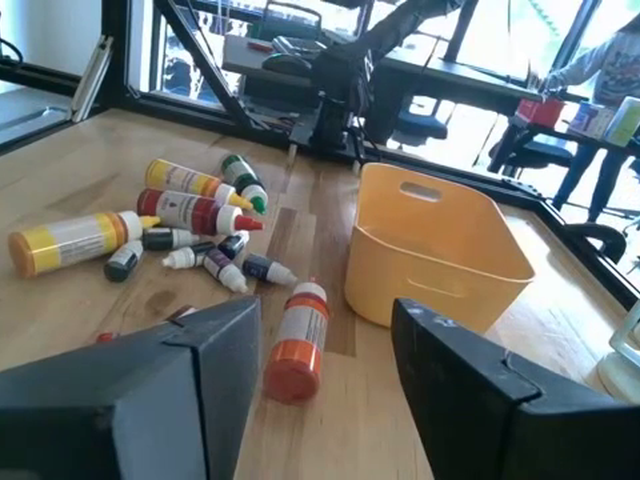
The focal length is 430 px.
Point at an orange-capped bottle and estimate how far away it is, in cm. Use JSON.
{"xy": [296, 339], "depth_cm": 27.4}
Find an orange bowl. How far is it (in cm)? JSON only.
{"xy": [430, 260], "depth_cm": 30.2}
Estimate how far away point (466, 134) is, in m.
2.99
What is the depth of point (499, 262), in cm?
41.4
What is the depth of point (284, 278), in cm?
37.4
